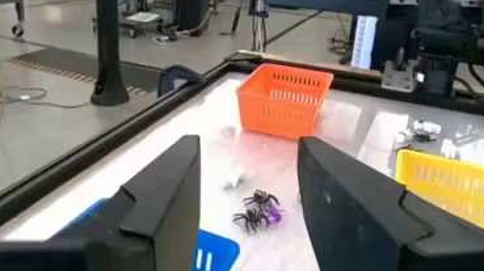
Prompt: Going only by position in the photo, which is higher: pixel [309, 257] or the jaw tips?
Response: the jaw tips

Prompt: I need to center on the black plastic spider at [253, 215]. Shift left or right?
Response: right

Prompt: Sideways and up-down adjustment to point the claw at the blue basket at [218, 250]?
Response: left 0.7 cm / down 14.5 cm

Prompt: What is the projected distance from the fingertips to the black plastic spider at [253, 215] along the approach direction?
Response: 23.3 cm

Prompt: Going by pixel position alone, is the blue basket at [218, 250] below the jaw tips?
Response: yes

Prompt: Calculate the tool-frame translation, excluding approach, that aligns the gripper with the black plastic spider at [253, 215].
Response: right 2.8 cm / down 19.8 cm

